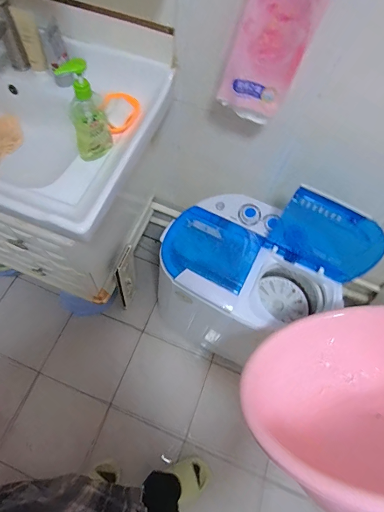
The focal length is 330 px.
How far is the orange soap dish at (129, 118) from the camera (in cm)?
74.8
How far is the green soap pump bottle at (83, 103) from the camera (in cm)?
63.9
